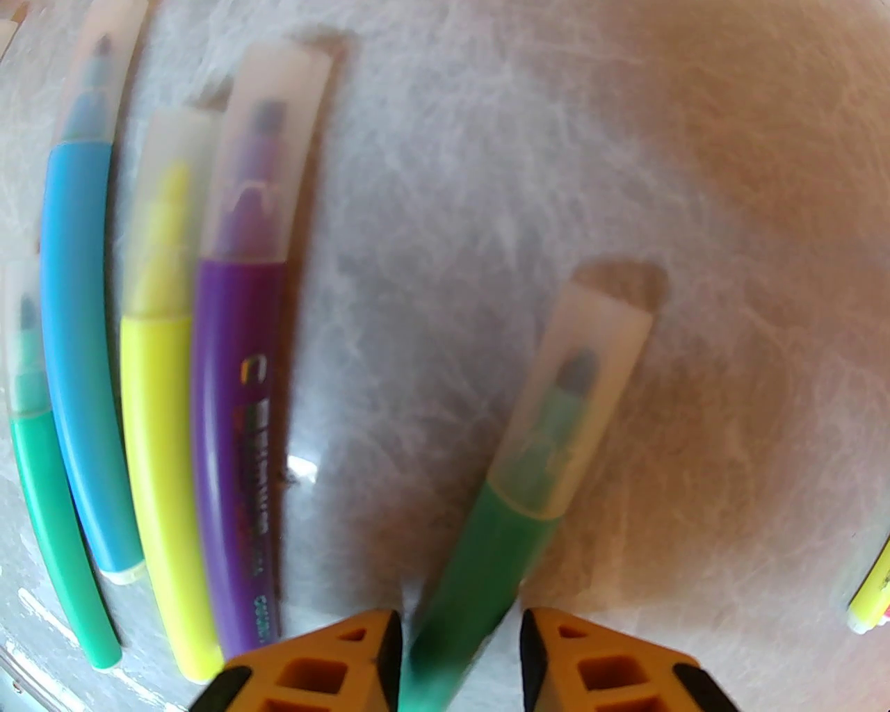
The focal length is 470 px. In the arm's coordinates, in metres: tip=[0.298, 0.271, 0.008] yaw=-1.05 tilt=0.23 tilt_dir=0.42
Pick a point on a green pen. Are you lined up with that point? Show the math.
Green pen: pixel (486, 543)
Spot straight below the gripper: (458, 613)
Offset right in the picture: about 0.004 m
Offset up in the picture: about 0.022 m
Picture right, in the arm's axes = (cos(yaw), sin(yaw)) = (cos(-1.05), sin(-1.05)) = (0.498, -0.867)
Picture up, in the arm's axes = (-sin(yaw), cos(yaw)) = (0.867, 0.498)
Move = offset right * picture right + offset up * picture up = 0.004 * (0.498, -0.867) + 0.022 * (0.867, 0.498) = (0.021, 0.007) m
Goal = tip + move = (0.298, 0.271) + (0.021, 0.007) = (0.319, 0.278) m
Distance to move = sqrt(0.021^2 + 0.007^2) = 0.022 m
Lined up (within 0.02 m)? 0.022 >= 0.02, so no
